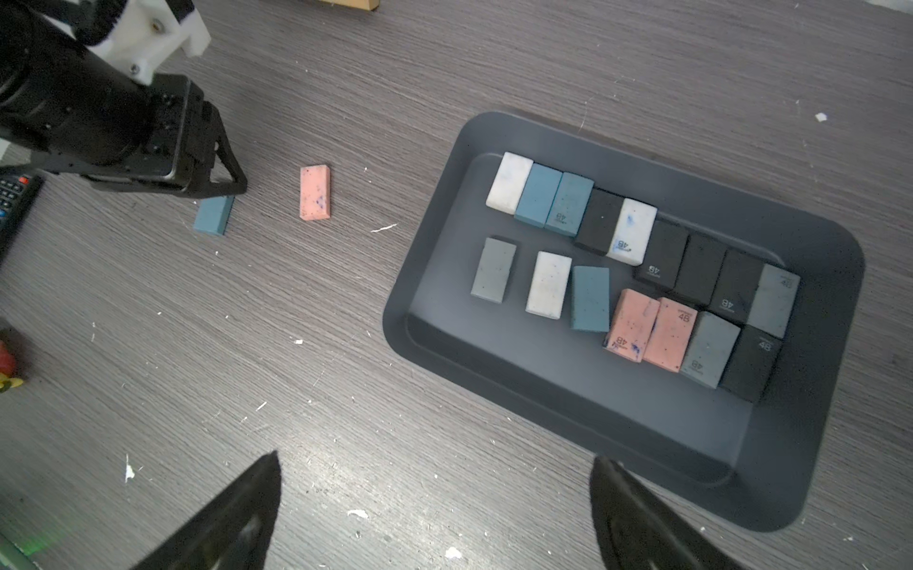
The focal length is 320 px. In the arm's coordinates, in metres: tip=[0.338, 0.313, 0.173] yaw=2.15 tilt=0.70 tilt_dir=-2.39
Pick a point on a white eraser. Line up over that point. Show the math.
White eraser: at (553, 266)
Spot straight below the gripper: (473, 404)
Gap right in the image ≈ 0.062 m
Gap up in the image ≈ 0.097 m
Image right, in the arm's axes = (cos(yaw), sin(yaw)) = (cos(2.15), sin(2.15)) = (-0.547, 0.837)
Image up, in the arm's axes = (-sin(yaw), cos(yaw)) = (-0.837, -0.547)
Move = gap right × image right + gap up × image up = 0.062 × (-0.547, 0.837) + 0.097 × (-0.837, -0.547) = (-0.115, -0.001) m
Target = tip + move = (0.338, 0.313) + (-0.115, -0.001) = (0.223, 0.312) m
Length of the move = √((-0.115)² + (-0.001)²) = 0.115 m
Lined up before moving (within 0.02 m)? 0.115 ≥ 0.02, so no
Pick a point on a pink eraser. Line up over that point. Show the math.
Pink eraser: at (315, 175)
Spot straight below the gripper: (473, 404)
Gap right in the image ≈ -0.139 m
Gap up in the image ≈ 0.183 m
Image right, in the arm's axes = (cos(yaw), sin(yaw)) = (cos(2.15), sin(2.15)) = (-0.547, 0.837)
Image up, in the arm's axes = (-sin(yaw), cos(yaw)) = (-0.837, -0.547)
Move = gap right × image right + gap up × image up = -0.139 × (-0.547, 0.837) + 0.183 × (-0.837, -0.547) = (-0.077, -0.216) m
Target = tip + move = (0.338, 0.313) + (-0.077, -0.216) = (0.261, 0.097) m
Length of the move = √((-0.077)² + (-0.216)²) = 0.229 m
Lined up before moving (within 0.02 m)? 0.229 ≥ 0.02, so no
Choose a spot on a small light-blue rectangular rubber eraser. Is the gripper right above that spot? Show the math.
Small light-blue rectangular rubber eraser: at (543, 181)
Spot straight below the gripper: (473, 404)
Gap right in the image ≈ 0.059 m
Gap up in the image ≈ 0.161 m
Image right, in the arm's axes = (cos(yaw), sin(yaw)) = (cos(2.15), sin(2.15)) = (-0.547, 0.837)
Image up, in the arm's axes = (-sin(yaw), cos(yaw)) = (-0.837, -0.547)
Move = gap right × image right + gap up × image up = 0.059 × (-0.547, 0.837) + 0.161 × (-0.837, -0.547) = (-0.167, -0.039) m
Target = tip + move = (0.338, 0.313) + (-0.167, -0.039) = (0.171, 0.274) m
Length of the move = √((-0.167)² + (-0.039)²) = 0.171 m
Lined up (within 0.02 m)? 0.171 ≥ 0.02, so no
